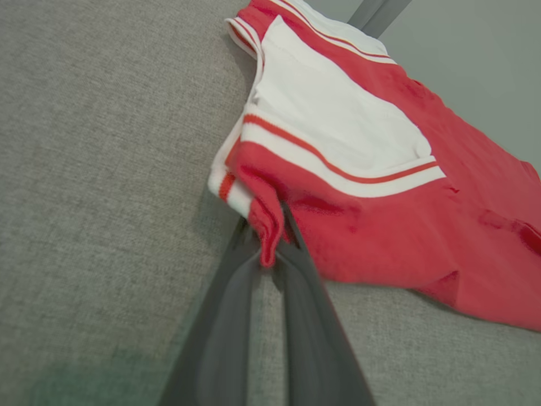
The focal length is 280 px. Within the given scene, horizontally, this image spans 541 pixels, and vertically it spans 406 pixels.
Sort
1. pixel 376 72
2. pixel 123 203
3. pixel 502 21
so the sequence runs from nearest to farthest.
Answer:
pixel 123 203 < pixel 376 72 < pixel 502 21

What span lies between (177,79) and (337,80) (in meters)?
0.12

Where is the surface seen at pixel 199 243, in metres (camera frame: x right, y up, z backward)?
(-0.028, -0.016, -0.106)

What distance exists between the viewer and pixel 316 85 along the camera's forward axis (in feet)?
0.58

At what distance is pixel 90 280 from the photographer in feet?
0.28

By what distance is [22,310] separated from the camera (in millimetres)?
74

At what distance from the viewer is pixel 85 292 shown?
8.3 centimetres

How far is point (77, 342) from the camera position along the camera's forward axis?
78 millimetres

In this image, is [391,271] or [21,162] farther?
[391,271]

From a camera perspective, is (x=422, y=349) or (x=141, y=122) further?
(x=422, y=349)

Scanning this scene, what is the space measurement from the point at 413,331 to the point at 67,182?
167mm

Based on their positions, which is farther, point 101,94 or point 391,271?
point 391,271

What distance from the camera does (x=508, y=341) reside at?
17.3 centimetres

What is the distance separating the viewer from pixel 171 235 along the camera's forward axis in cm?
10.3

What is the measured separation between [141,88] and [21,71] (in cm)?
4.7

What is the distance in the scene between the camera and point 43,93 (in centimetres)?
10.1

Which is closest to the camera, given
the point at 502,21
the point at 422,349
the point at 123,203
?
the point at 123,203

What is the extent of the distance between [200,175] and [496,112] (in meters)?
0.84

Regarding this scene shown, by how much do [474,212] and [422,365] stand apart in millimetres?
141

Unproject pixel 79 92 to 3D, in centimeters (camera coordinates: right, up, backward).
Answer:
(-8.1, 4.7, -10.8)

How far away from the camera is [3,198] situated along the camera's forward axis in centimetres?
8.2

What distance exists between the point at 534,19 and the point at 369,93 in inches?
22.82

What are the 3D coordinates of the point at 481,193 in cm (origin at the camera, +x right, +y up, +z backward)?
(18.3, 0.8, -24.0)
